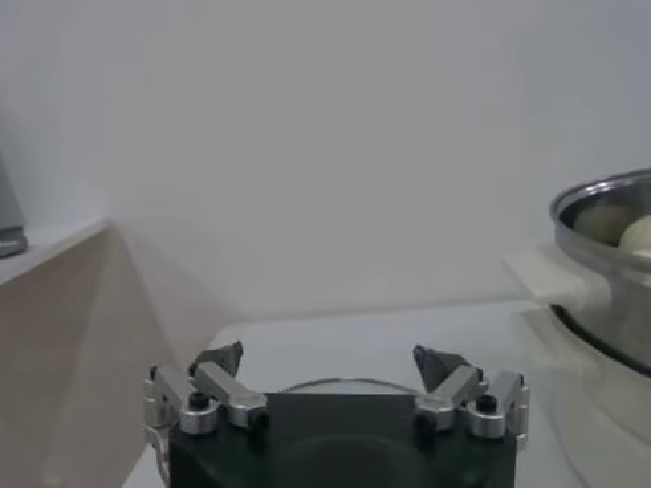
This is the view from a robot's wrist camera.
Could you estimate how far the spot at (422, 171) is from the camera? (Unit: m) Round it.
0.64 meters
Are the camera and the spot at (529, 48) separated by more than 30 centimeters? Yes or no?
Yes
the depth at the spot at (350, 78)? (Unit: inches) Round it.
24 inches
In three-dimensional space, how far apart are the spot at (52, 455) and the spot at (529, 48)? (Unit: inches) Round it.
46 inches
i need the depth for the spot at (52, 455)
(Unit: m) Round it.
0.92 meters
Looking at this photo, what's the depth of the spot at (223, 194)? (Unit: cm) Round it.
69 centimeters
